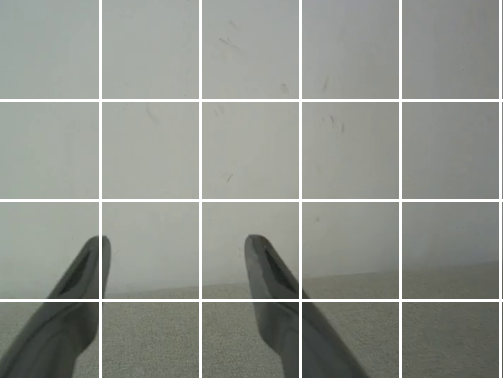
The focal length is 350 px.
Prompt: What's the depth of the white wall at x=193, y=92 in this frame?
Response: 50.6 centimeters

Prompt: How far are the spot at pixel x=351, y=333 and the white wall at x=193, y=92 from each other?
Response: 36.9 centimeters

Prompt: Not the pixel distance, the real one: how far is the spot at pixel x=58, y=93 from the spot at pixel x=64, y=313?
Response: 48.5 centimeters

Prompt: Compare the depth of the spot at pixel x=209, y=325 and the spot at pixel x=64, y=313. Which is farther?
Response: The spot at pixel x=209, y=325

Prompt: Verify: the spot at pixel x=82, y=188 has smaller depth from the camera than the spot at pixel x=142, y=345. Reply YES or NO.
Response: NO

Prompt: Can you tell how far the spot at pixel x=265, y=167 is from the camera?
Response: 56.7 centimeters

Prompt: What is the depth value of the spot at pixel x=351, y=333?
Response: 37.4 centimeters

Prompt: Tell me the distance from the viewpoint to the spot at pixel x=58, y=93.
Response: 46.1 centimeters

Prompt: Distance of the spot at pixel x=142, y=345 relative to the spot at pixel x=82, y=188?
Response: 28.0 centimeters

